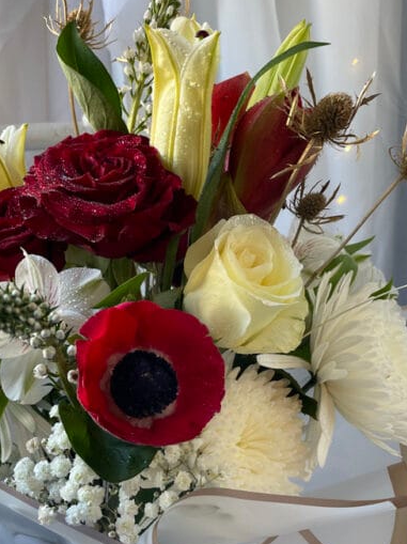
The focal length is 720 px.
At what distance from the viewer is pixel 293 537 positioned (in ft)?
1.43

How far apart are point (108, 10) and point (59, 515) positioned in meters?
0.65

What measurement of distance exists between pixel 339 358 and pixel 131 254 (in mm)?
139

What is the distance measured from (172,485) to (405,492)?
0.15 m

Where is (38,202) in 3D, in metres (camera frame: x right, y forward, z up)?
(-0.09, 0.41, 0.04)

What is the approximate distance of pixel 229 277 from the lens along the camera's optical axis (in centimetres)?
39

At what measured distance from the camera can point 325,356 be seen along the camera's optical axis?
440 mm

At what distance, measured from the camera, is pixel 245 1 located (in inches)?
35.1

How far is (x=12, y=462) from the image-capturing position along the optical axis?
1.55ft

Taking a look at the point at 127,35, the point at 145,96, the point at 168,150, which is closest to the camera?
the point at 168,150

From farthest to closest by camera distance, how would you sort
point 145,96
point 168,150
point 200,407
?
point 145,96, point 168,150, point 200,407

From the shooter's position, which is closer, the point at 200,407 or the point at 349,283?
the point at 200,407

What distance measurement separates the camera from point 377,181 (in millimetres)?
1009

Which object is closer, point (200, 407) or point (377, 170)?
point (200, 407)

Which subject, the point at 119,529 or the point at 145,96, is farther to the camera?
the point at 145,96

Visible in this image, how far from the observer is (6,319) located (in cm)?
30

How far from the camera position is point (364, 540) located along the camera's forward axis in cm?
43

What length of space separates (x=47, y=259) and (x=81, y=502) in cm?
15

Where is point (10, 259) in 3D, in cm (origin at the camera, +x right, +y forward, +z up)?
(-12, 43, 1)

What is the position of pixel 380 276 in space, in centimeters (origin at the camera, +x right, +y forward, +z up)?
(13, 52, 0)

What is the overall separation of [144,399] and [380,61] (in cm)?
77

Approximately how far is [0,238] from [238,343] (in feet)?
0.50

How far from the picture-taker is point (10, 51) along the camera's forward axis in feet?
3.23
